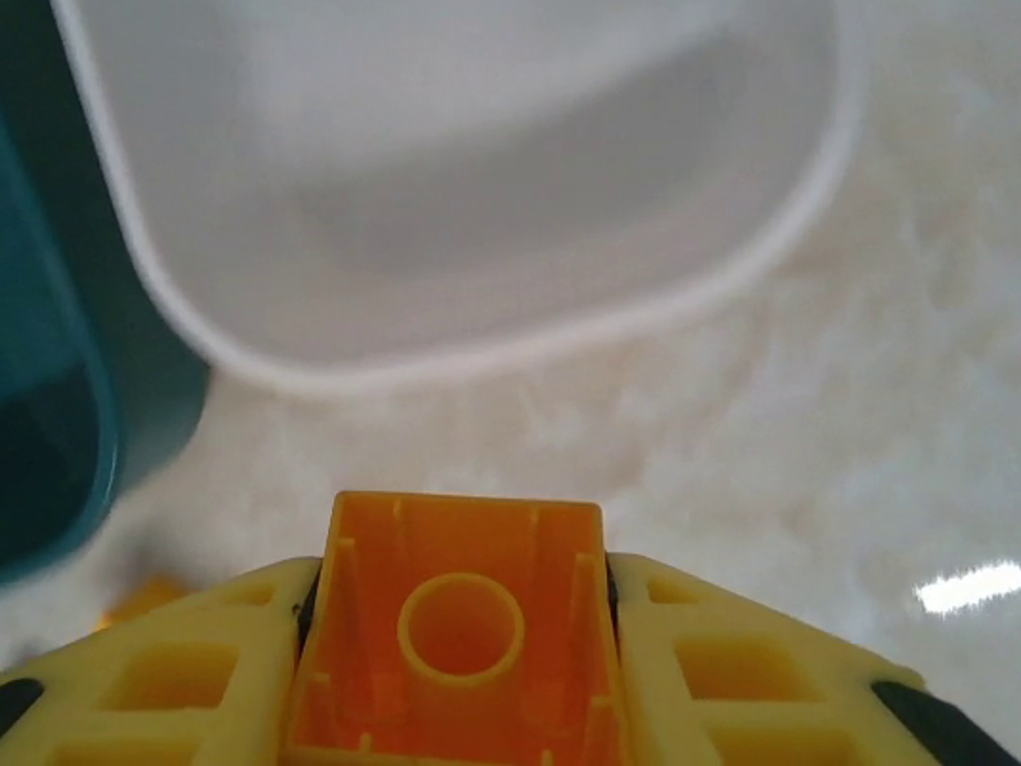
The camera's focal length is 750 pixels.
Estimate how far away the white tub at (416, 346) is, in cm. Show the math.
Real span ≈ 16.5 cm
Edges: (92, 123), (859, 123)
Span in pixels = 859 − 92 = 767 px
Distance = focal length × real span ÷ span in pixels = 750 × 16.5 ÷ 767 = 16.1 cm
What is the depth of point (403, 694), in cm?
8.0
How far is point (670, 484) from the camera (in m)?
0.221
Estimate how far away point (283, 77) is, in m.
0.229
